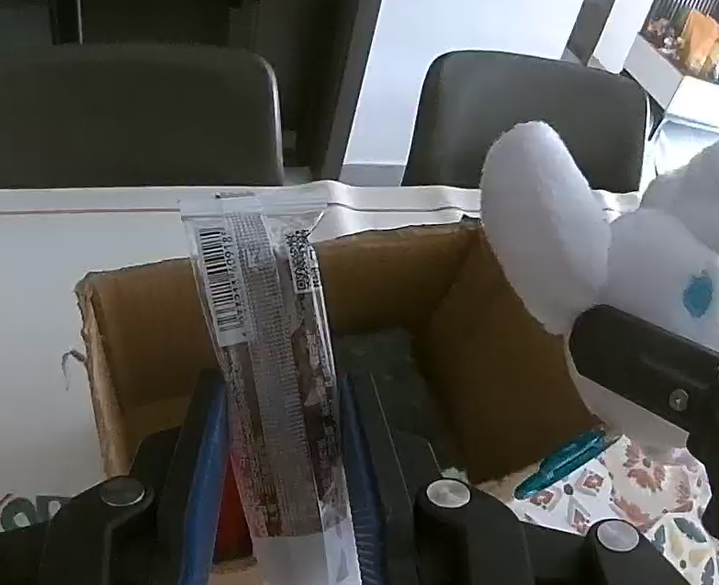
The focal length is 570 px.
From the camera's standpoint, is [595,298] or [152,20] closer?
[595,298]

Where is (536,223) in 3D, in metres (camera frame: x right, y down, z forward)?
(0.042, -0.015, 0.127)

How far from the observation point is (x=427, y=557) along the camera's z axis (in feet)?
0.256

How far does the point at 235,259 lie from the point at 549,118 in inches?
25.06

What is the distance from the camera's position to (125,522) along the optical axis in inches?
2.90

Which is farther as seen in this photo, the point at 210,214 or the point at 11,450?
the point at 11,450

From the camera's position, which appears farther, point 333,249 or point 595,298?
point 333,249

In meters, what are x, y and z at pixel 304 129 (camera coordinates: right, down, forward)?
(-0.168, -0.509, 1.717)

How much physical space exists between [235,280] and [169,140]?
0.431m

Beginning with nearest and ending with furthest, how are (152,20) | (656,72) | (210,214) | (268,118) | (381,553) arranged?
(381,553) → (210,214) → (268,118) → (152,20) → (656,72)

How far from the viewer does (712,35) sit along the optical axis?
203.7 centimetres

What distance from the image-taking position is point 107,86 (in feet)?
1.473

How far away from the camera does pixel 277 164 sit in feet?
1.760

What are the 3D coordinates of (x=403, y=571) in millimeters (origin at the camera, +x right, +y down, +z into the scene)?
(7, 40, 74)

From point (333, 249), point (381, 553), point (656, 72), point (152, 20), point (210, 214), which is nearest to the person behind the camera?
point (381, 553)

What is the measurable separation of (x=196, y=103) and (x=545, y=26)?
1269 millimetres

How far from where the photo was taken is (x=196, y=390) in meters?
0.110

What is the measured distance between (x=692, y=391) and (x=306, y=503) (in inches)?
3.40

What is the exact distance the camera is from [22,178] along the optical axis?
18.20 inches

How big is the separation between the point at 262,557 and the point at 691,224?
137mm

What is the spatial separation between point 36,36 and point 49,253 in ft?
3.547

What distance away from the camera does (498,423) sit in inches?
13.94

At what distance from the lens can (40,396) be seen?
35.2 cm
